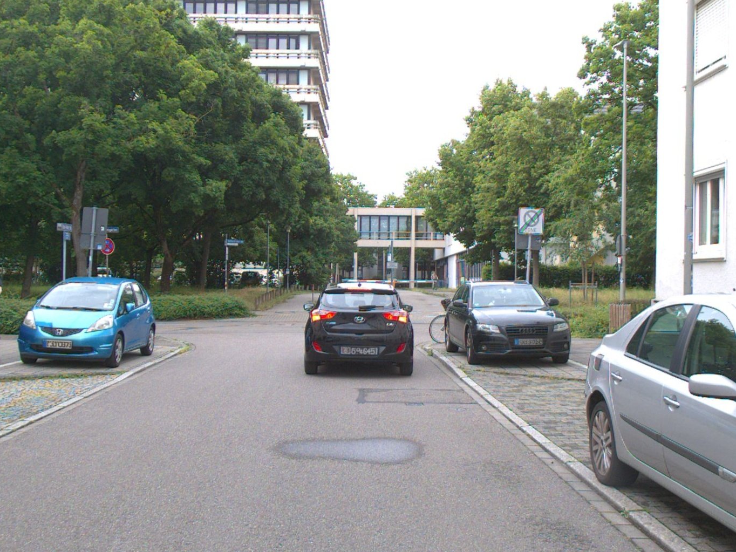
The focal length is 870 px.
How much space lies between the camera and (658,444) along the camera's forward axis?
5.63m

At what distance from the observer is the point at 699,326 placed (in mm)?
5633

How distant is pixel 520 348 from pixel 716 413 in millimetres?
10127

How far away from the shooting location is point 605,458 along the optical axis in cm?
683

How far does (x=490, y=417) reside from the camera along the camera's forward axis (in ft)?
32.4

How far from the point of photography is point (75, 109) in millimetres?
32325

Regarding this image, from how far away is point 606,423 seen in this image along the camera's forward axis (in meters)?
6.69

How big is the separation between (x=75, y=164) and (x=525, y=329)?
2480 cm

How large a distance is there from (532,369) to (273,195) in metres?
26.3

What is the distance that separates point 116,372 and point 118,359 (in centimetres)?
75

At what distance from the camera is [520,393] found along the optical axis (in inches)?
471

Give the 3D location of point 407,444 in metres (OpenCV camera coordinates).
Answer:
(0.37, 1.51, 8.18)

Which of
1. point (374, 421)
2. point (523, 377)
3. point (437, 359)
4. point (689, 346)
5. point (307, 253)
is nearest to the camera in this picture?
point (689, 346)

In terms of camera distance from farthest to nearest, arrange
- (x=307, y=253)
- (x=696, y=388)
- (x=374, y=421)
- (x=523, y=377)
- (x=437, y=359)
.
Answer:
(x=307, y=253) → (x=437, y=359) → (x=523, y=377) → (x=374, y=421) → (x=696, y=388)

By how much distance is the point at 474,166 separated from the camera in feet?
182

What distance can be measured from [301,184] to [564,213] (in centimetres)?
1835

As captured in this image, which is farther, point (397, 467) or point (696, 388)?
point (397, 467)

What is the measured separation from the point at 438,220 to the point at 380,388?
46107mm

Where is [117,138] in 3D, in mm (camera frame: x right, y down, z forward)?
(-9860, -5136, 34272)

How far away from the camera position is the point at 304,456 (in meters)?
7.59

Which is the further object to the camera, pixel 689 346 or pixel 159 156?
pixel 159 156

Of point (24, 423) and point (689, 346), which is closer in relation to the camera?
point (689, 346)

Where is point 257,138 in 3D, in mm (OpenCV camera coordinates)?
(-4883, -5742, 38305)
